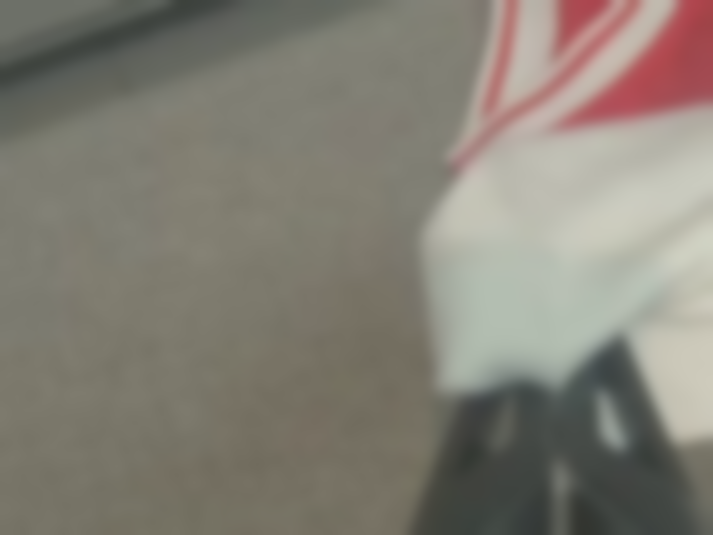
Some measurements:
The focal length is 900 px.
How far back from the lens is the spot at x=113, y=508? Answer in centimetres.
24.4 cm.
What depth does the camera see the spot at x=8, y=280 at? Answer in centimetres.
26.6 cm.
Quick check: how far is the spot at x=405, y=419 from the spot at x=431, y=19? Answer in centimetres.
11.7 cm.
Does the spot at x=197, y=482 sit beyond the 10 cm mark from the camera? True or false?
True.
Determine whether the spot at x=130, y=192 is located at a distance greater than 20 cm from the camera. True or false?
True.
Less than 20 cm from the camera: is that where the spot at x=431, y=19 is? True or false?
False.
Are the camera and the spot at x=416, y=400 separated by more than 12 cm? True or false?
True.
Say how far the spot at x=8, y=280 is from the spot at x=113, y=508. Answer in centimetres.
6.8 cm.
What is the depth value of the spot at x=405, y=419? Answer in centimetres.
23.8 cm.
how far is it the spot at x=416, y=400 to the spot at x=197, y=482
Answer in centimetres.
5.7 cm.
